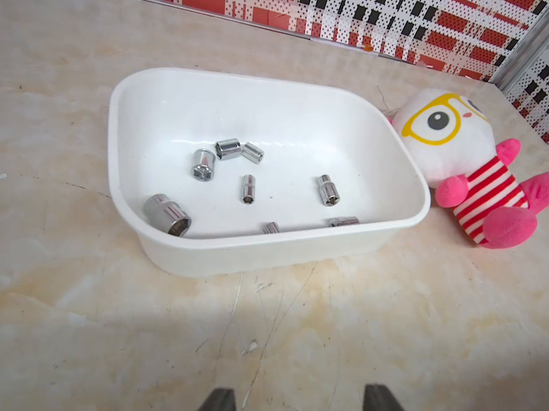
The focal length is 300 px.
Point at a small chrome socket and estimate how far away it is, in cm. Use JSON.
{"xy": [330, 196], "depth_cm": 29.6}
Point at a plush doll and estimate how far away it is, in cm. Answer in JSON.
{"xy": [441, 125], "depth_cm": 31.8}
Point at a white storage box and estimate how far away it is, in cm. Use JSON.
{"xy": [318, 130], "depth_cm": 33.0}
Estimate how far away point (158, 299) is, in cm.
21.0
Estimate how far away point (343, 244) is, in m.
0.232
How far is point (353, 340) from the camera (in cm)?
23.9
